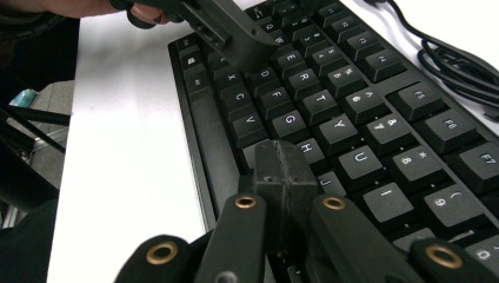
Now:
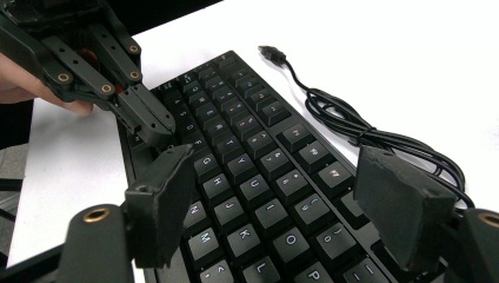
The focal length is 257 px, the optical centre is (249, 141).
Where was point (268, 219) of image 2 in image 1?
[385, 213]
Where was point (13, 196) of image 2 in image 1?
[62, 129]
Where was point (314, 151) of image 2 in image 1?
[451, 123]
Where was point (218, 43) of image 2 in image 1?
out of view
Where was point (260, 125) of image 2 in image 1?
[362, 79]
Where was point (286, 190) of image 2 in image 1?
[408, 173]
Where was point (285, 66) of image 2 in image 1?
[384, 5]
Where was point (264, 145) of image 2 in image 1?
[370, 107]
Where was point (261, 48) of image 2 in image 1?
out of view
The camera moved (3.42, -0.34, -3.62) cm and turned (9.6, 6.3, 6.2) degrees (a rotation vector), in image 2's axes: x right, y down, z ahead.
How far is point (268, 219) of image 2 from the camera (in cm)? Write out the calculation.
Match in image 1: (385, 213)
Lens distortion: small
Corrected for the turn = (385, 213) rotated by (-9.6, -6.3, -6.2) degrees = (366, 243)
Disparity in x = 366 - 268 = 98 px
Pixels from centre = 366 - 249 = 117 px
Depth = (focal length × move right - pixels from centre × move ahead) / disparity = (257 × 3.42 - 117 × (-3.62)) / 98 = (878.94 - (-423.54)) / 98 = 1302.48 / 98 = 13.3 cm
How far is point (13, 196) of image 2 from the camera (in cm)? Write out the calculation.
Match in image 1: (62, 129)
Lens distortion: small
Corrected for the turn = (62, 129) rotated by (-9.6, -6.3, -6.2) degrees = (14, 197)
Disparity in x = 14 - 13 = 1 px, too small to triangulate
Depth ≈ 117.6 cm
